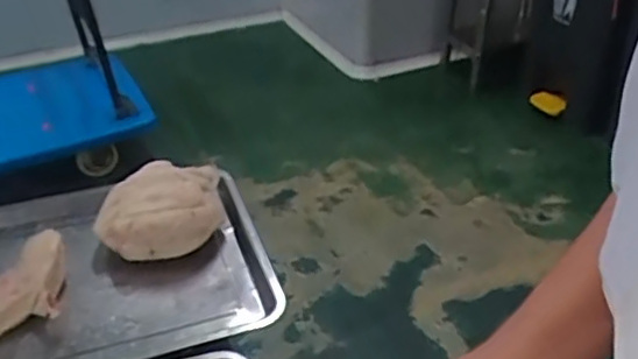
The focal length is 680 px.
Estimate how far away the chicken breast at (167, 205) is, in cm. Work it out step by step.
Edges: (95, 219), (226, 218)
Physical size ≈ 17.3 cm
Size in pixels = √((226 - 95)² + (219 - 218)²) = 131 px
Distance from the camera = focal length × physical size / size in pixels = 680 × 17.3 / 131 = 89.8 cm
